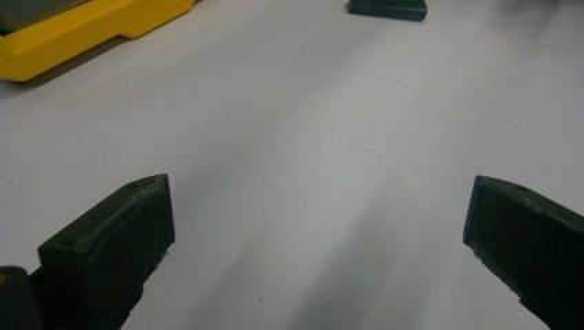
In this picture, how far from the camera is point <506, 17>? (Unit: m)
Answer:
Around 0.261 m
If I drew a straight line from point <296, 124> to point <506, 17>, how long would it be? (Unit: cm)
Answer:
Around 23.0 cm
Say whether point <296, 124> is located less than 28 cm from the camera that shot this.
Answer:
Yes
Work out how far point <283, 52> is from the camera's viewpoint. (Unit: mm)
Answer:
Around 210 mm
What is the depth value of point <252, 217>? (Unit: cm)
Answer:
Around 14.4 cm
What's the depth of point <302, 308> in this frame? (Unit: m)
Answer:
Around 0.125 m
